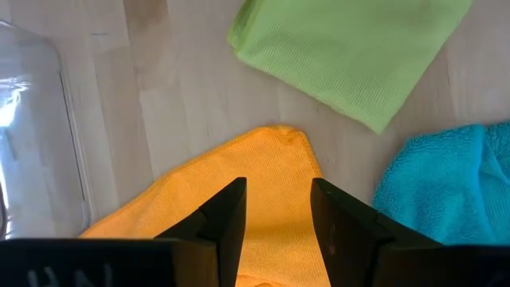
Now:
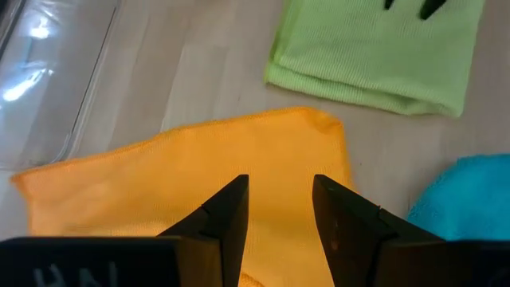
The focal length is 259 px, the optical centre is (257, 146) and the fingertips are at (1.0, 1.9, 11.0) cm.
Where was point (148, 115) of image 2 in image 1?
[138, 168]
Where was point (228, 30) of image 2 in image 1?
[173, 63]
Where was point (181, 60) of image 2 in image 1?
[143, 108]
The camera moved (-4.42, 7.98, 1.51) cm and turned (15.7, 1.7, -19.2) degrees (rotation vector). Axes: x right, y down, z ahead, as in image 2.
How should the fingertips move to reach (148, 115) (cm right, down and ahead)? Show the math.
Match in image 1: (138, 168)
Lens distortion: small
Corrected for the turn = (138, 168) rotated by (-15.7, -1.7, 19.2) degrees = (111, 197)
Disparity in y = 197 - 115 = 82 px
Pixels from centre = 197 - 146 = 51 px
Depth = (focal length * move down - pixels from centre * move ahead) / disparity = (259 * 7.98 - 51 * 1.51) / 82 = (2066.82 - 77.01) / 82 = 1989.81 / 82 = 24.3 cm
Right of the camera = (x - centre x) * depth / focal length = (148 - 257) * 24.3 / 259 = -10.2 cm
Down from the camera = (y - centre y) * depth / focal length = (115 - 146) * 24.3 / 259 = -2.9 cm
Offset = (right, down, depth) - fingertips = (-10.2, -2.9, 24.3) - (1.0, 1.9, 11.0) = (-11.2, -4.8, 13.3) cm
Would the fingertips close on that exact spot? no
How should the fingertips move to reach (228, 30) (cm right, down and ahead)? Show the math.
Match in image 1: (173, 63)
Lens distortion: small
Corrected for the turn = (173, 63) rotated by (-15.7, -1.7, 19.2) degrees = (189, 112)
Disparity in y = 112 - 30 = 82 px
Pixels from centre = 112 - 146 = -34 px
Depth = (focal length * move down - pixels from centre * move ahead) / disparity = (259 * 7.98 - (-34) * 1.51) / 82 = (2066.82 - (-51.34)) / 82 = 2118.16 / 82 = 25.8 cm
Right of the camera = (x - centre x) * depth / focal length = (228 - 257) * 25.8 / 259 = -2.9 cm
Down from the camera = (y - centre y) * depth / focal length = (30 - 146) * 25.8 / 259 = -11.6 cm
Offset = (right, down, depth) - fingertips = (-2.9, -11.6, 25.8) - (1.0, 1.9, 11.0) = (-3.9, -13.5, 14.8) cm
Would the fingertips close on that exact spot? no
